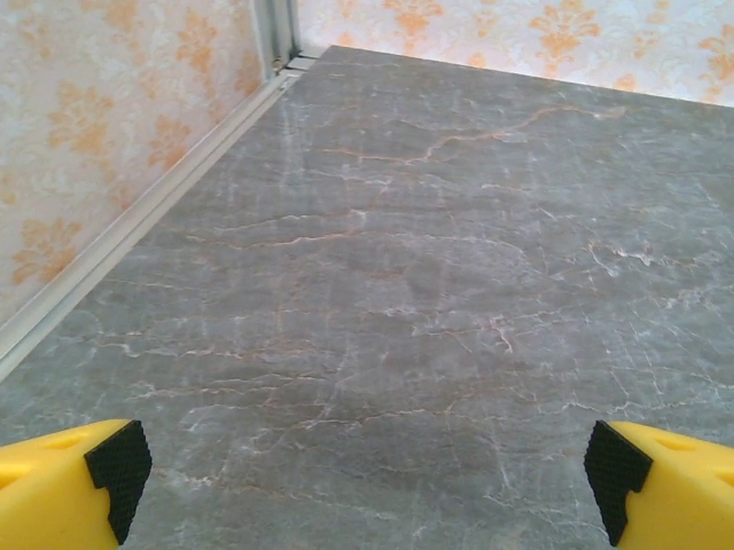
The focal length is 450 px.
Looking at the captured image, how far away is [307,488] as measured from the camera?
186 millimetres

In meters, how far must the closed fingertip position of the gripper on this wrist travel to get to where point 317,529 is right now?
0.107

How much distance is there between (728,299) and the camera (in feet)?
0.814

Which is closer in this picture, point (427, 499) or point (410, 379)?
point (427, 499)

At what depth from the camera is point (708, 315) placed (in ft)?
0.791

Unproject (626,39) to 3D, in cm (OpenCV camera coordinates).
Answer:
(23.6, -21.0, 39.7)

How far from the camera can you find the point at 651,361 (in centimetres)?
22.3

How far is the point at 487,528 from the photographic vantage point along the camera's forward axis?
176mm

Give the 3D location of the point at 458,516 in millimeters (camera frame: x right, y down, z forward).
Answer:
(39, 96, 179)

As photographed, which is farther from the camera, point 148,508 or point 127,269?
point 127,269

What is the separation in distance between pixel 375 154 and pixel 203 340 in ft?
0.621

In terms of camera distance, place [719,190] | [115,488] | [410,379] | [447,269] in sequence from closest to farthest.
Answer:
[115,488] < [410,379] < [447,269] < [719,190]

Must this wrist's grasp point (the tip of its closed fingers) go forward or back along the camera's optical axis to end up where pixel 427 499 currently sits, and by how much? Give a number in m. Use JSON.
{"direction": "forward", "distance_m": 0.090}

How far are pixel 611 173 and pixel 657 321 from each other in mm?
132

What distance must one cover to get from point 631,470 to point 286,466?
0.480ft

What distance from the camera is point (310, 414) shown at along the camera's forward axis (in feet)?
0.681

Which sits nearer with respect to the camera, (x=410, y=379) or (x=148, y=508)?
(x=148, y=508)

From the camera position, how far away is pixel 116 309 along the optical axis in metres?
0.248

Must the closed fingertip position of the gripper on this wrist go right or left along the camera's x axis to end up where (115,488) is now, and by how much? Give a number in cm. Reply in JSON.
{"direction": "left", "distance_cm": 4.7}

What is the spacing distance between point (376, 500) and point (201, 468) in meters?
0.076

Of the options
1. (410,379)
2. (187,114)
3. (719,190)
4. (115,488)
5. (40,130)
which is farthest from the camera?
(187,114)

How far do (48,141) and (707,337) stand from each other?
0.408 m

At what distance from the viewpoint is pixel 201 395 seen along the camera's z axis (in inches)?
8.43

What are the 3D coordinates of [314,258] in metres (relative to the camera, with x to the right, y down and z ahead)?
(-0.028, -0.011, 0.272)

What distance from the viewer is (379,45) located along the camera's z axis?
0.479 metres

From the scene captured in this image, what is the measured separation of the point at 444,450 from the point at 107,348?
0.176 m

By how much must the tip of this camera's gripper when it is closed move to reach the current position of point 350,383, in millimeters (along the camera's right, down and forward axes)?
(-7, 17, 124)
